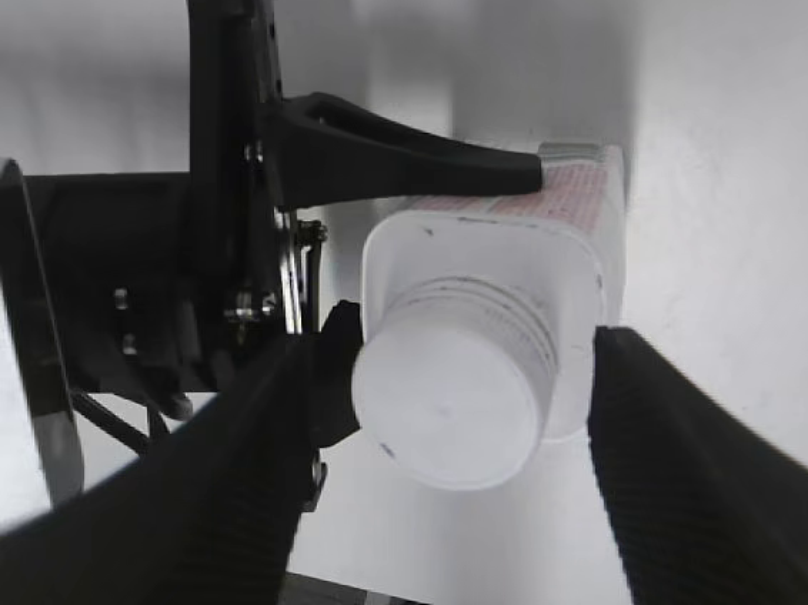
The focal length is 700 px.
> What three-part shift, in the hand's frame, reaches the bottle in millimeters?
Right 7 mm, up 4 mm and forward 26 mm
